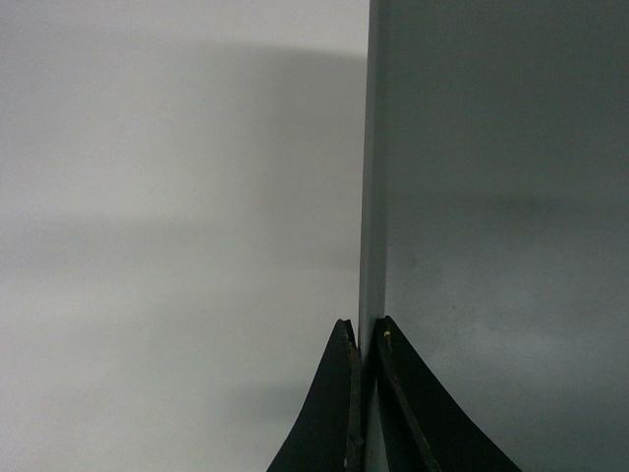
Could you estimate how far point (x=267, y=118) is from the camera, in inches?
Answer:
9.8 in
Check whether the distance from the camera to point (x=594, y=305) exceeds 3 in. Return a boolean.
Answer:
true
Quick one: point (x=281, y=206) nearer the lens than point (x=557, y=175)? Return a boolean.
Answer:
false
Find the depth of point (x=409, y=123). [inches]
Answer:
4.7 in
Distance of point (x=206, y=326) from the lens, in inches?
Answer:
8.5 in
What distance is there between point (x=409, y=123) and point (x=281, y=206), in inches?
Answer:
5.0 in
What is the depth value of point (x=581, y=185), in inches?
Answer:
4.7 in
